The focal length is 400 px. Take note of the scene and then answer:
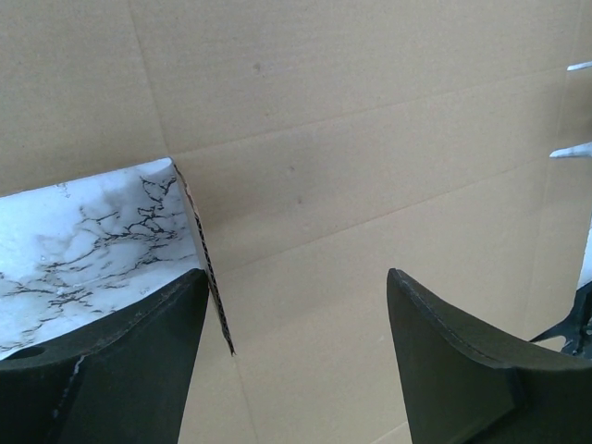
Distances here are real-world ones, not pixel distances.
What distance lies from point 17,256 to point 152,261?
0.155ft

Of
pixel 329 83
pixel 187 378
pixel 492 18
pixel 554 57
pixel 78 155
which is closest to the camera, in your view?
pixel 187 378

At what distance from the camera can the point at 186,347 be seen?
12.3cm

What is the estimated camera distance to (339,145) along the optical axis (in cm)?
19.5

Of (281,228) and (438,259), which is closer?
(281,228)

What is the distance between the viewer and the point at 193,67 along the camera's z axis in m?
0.15

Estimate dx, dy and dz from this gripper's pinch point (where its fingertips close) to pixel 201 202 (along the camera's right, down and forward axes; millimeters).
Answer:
(-41, -29, 25)

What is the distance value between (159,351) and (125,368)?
18mm

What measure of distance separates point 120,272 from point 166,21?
3.90 inches

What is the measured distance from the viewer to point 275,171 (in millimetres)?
185

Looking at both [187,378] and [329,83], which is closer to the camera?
[187,378]

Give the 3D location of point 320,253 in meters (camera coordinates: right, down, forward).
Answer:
(0.013, 0.017, 0.214)

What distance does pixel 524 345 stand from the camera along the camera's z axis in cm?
7.7

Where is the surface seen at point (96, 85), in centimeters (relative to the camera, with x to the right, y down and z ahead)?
(-6.9, -4.7, 14.2)

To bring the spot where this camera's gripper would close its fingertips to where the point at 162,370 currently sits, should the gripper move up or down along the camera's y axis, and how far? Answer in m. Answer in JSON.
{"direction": "down", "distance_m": 0.017}

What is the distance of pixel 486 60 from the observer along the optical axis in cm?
21.9

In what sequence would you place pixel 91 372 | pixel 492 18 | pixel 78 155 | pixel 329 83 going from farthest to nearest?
pixel 492 18 → pixel 329 83 → pixel 78 155 → pixel 91 372

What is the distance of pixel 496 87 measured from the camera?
0.756ft

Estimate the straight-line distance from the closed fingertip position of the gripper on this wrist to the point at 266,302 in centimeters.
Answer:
6.6

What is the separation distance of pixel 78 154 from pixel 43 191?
1.8 cm

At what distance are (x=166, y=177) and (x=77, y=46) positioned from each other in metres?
0.05

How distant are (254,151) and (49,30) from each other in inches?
3.22

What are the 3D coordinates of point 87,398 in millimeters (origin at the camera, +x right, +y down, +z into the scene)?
(-36, 30, 70)

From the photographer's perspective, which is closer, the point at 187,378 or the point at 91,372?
the point at 91,372

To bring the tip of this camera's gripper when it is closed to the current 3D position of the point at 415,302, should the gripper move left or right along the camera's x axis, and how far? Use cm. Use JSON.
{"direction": "right", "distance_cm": 3.2}

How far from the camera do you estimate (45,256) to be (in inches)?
6.08

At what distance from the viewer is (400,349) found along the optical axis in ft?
0.40
